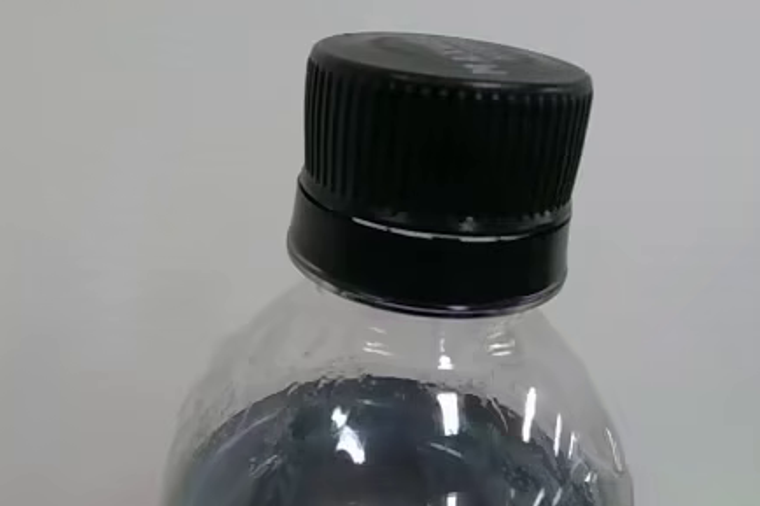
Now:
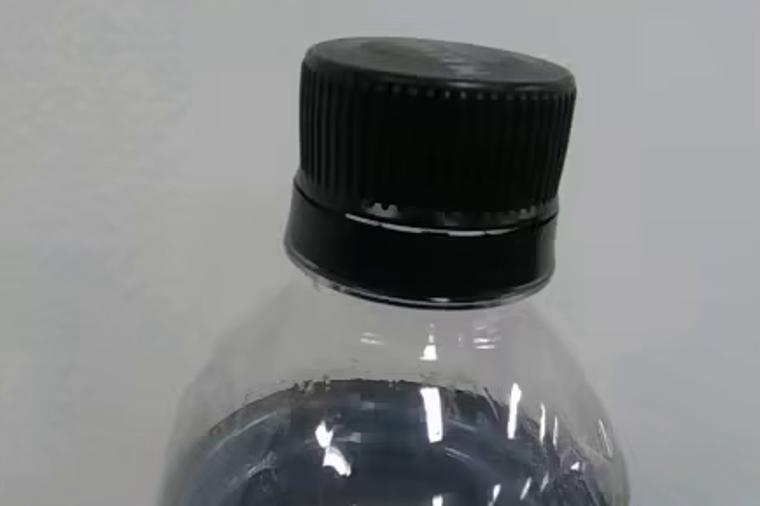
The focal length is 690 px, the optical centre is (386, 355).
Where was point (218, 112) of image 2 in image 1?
[211, 155]
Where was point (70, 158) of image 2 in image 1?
[94, 179]
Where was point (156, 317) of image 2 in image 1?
[147, 309]
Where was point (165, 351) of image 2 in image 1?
[151, 337]
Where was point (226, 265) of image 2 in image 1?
[207, 272]
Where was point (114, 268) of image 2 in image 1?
[118, 267]
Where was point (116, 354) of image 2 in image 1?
[111, 337]
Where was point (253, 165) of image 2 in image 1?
[234, 196]
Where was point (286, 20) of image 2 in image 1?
[268, 92]
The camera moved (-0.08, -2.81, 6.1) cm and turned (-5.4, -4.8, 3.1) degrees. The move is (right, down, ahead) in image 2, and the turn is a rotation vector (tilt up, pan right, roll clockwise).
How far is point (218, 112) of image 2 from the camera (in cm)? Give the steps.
Match in image 1: (211, 155)
Lens distortion: small
Without the rotation = (211, 155) rotated by (5.4, 4.8, -3.1) degrees = (254, 95)
Shift in x = 254 − 218 = 36 px
Pixels from centre = 254 − 386 = -132 px
Depth = (focal length × move right − pixels from centre × move ahead) / shift = (690 × (-0.08) − (-132) × 6.1) / 36 = (-55.2 − (-805.2)) / 36 = 750 / 36 = 20.8 cm
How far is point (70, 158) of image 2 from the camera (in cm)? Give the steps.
Match in image 1: (94, 179)
Lens distortion: small
Without the rotation = (94, 179) rotated by (5.4, 4.8, -3.1) degrees = (142, 129)
Shift in x = 142 − 70 = 72 px
Pixels from centre = 142 − 386 = -244 px
Depth = (focal length × move right − pixels from centre × move ahead) / shift = (690 × (-0.08) − (-244) × 6.1) / 72 = (-55.2 − (-1488.4)) / 72 = 1433.2 / 72 = 19.9 cm
